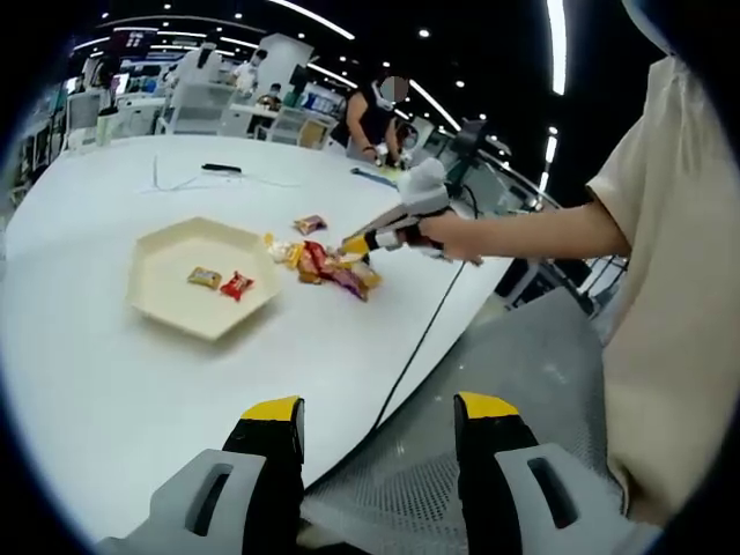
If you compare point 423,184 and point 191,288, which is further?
point 423,184

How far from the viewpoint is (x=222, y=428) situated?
15.4cm

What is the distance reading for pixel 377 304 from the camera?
1.303 ft

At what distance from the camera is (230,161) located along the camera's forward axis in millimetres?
600

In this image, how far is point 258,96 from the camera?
9.232 feet

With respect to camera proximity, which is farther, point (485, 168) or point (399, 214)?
point (485, 168)

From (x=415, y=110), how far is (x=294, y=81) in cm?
274.1

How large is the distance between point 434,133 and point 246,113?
3.937m

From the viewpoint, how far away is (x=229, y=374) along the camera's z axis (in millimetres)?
197

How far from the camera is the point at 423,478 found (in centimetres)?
19.6

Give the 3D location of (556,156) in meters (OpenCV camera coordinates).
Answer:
(3.527, -2.453, 3.301)

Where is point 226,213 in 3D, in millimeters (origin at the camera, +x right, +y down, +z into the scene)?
(-282, -133, 391)

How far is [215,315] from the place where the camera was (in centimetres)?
23.2

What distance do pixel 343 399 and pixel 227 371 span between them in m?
0.125

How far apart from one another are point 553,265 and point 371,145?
308.8 cm

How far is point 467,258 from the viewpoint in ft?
1.162

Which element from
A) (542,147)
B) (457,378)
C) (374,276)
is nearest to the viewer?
(457,378)

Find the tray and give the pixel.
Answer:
(156, 261)
